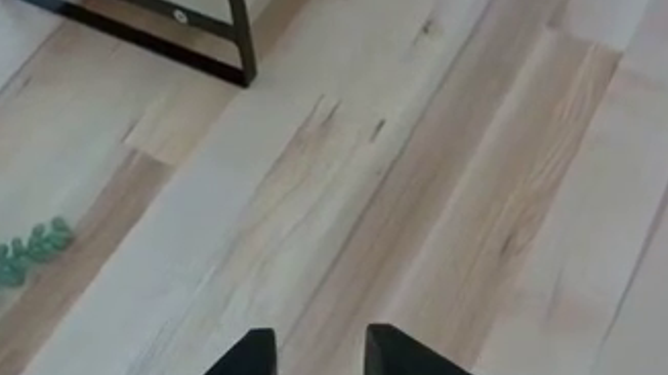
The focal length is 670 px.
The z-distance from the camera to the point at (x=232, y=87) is 379 mm.
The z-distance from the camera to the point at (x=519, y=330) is 299 mm.
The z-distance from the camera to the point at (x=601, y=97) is 370 mm.
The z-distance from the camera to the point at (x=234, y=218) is 333 mm.
